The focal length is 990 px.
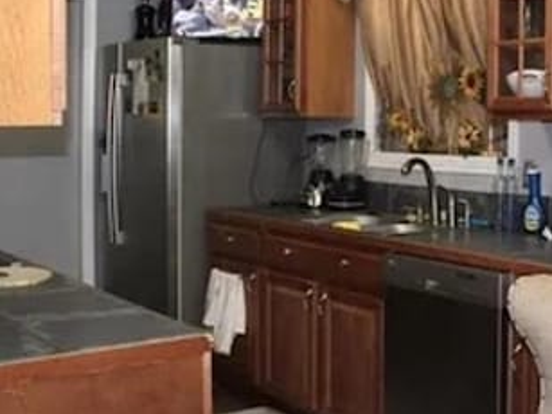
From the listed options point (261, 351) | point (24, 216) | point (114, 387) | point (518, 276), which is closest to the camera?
point (114, 387)

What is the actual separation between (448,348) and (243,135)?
6.61 feet

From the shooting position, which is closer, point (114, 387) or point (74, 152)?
point (114, 387)

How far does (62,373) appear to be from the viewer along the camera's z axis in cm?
211

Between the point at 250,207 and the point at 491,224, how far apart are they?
4.33 ft

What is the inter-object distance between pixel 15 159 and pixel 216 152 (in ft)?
4.23

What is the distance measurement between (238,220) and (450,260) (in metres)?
1.48

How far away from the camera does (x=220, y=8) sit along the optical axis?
5145 mm

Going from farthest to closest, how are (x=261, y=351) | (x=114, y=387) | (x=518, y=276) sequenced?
(x=261, y=351) > (x=518, y=276) > (x=114, y=387)

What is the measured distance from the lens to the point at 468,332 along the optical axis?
3327mm

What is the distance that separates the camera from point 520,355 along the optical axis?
124 inches

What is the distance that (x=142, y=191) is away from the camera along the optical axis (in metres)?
5.13

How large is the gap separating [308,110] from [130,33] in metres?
1.46

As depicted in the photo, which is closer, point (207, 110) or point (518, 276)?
point (518, 276)

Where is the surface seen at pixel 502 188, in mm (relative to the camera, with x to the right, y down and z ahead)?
(939, -78, 4080)

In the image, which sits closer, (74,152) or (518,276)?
(518,276)

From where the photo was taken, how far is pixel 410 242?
3.63 m

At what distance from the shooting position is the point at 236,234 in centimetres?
471

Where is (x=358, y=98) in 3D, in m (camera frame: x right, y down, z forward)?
(0.42, -0.55, 4.95)

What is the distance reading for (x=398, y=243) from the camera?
12.0 ft

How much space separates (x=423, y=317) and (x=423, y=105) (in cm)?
134

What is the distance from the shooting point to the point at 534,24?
3565 millimetres

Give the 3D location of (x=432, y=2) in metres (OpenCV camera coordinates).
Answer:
(0.70, -0.91, 4.39)
